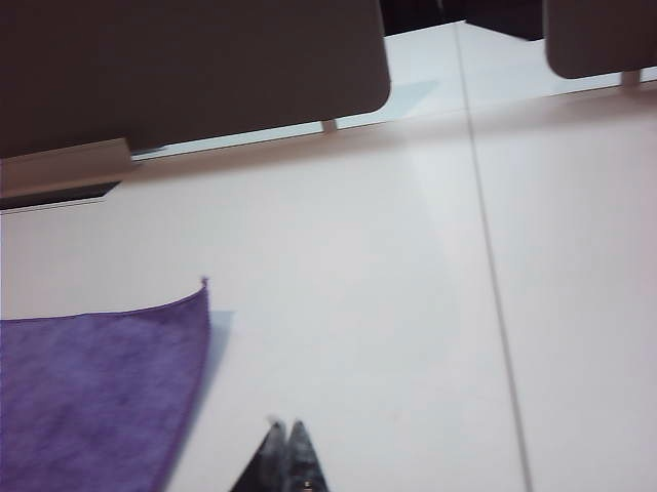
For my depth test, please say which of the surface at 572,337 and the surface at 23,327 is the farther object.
the surface at 23,327
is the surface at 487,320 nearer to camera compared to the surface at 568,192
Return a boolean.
true
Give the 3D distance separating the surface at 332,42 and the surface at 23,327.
48.0 cm
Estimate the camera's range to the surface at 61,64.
69.8 cm
